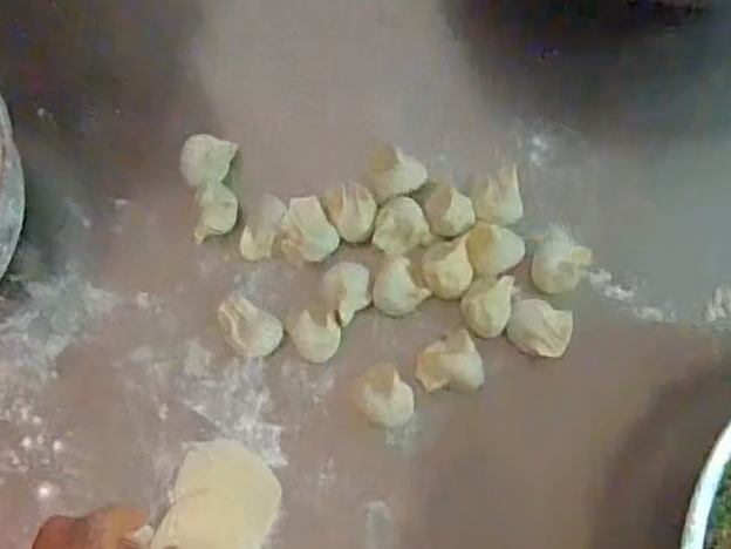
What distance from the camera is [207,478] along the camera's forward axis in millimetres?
478

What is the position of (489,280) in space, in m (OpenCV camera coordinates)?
(0.078, 0.004, 0.481)

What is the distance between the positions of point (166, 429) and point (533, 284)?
0.250 meters

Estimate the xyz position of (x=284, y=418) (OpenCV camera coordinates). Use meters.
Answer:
(-0.051, 0.090, 0.485)

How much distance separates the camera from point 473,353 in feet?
1.515

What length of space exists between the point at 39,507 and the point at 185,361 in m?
0.124

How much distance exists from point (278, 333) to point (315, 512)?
0.111m

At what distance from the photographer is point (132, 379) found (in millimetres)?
496

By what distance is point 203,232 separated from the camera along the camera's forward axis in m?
0.504

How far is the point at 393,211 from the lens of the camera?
484 millimetres

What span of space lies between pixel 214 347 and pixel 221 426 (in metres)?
0.050

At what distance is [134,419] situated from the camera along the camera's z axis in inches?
19.30

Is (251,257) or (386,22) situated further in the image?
(386,22)

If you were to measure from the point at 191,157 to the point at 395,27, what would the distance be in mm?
450

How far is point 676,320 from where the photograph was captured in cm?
47.9

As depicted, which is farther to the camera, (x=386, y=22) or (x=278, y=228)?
(x=386, y=22)

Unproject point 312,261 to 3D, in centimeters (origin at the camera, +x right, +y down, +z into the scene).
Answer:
(-3.4, -0.9, 49.6)

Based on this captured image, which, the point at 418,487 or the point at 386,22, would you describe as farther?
the point at 386,22

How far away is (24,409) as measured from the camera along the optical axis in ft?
1.629

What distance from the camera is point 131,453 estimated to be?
484 mm

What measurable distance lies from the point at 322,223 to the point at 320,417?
122 millimetres
